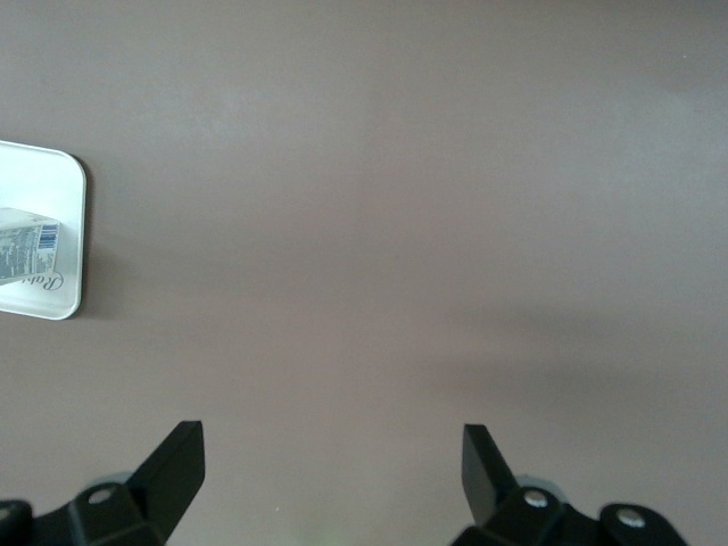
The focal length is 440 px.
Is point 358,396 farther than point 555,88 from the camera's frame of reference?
Yes

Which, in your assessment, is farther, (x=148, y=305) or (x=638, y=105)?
(x=148, y=305)

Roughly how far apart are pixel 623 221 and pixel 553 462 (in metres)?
0.335

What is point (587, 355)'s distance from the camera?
0.570 metres

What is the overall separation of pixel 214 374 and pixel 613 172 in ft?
1.879

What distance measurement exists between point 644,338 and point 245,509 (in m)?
0.599

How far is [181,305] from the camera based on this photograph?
582 mm

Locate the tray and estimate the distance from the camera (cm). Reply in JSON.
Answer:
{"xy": [67, 228], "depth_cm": 56.3}

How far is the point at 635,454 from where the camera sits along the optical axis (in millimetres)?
592

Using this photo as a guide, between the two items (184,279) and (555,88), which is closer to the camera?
(555,88)

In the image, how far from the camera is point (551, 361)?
0.574 m

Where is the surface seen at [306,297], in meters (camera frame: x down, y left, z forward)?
(0.029, 0.078, 0.572)

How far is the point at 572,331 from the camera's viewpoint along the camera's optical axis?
1.855 feet

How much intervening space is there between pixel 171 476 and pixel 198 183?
19.09 inches

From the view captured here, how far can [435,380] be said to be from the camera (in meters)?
0.586

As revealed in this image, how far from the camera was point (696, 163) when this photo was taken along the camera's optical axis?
521 mm

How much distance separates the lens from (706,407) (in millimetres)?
576

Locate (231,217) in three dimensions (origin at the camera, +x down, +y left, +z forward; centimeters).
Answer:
(-7.2, 17.1, 55.7)
